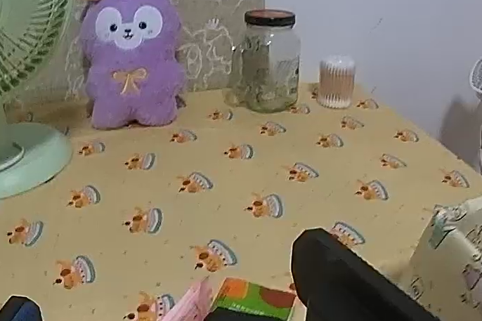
Query: Physically speaking, which is wider, the jar or the purple plush toy?
Result: The purple plush toy
Query: From the camera's view, to reach the jar, which way must the purple plush toy travel horizontally?
Result: Right
